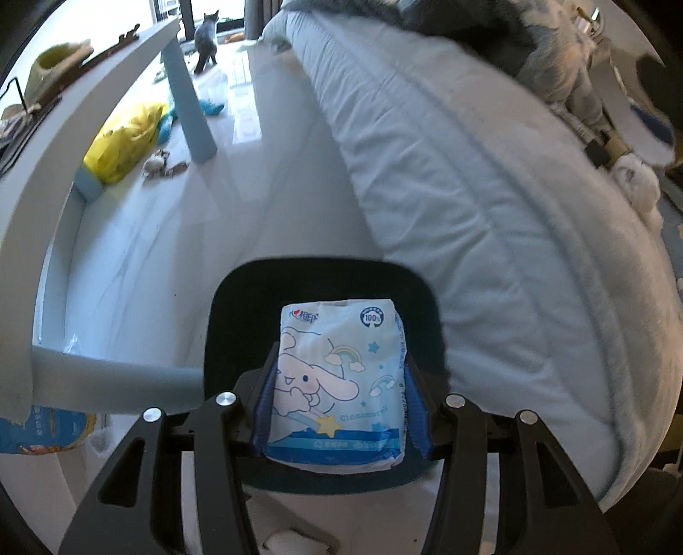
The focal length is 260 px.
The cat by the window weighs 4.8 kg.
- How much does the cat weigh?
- 4.8 kg
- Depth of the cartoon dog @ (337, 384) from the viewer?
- 9.6 centimetres.
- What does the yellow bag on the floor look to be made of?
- It looks like it is made of thin plastic.
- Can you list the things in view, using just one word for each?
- Packet, bin, gripper, bed, floor, bag, cat, table
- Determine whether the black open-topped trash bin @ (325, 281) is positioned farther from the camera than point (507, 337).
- Yep.
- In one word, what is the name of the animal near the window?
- Unknown
